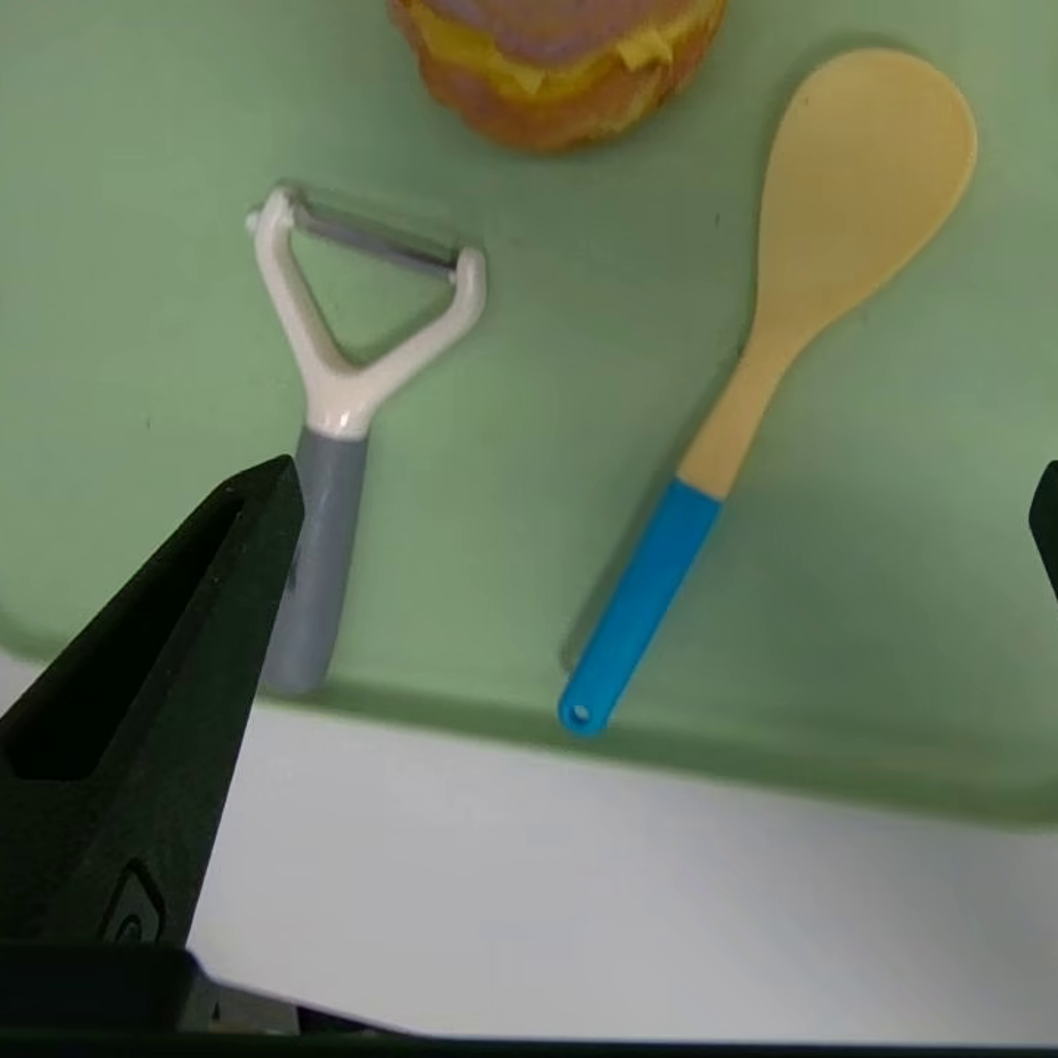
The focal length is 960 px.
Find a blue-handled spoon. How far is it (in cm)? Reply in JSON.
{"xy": [792, 293], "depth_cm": 22.2}
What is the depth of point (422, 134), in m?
0.242
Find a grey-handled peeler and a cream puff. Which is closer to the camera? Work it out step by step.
Grey-handled peeler: at (337, 397), depth: about 25.7 cm
Cream puff: at (559, 74), depth: about 18.6 cm
Depths: 18.6 < 25.7
Closer: cream puff
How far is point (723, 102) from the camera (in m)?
0.218
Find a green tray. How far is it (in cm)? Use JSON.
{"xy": [74, 441], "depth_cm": 30.8}
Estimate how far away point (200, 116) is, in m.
0.258
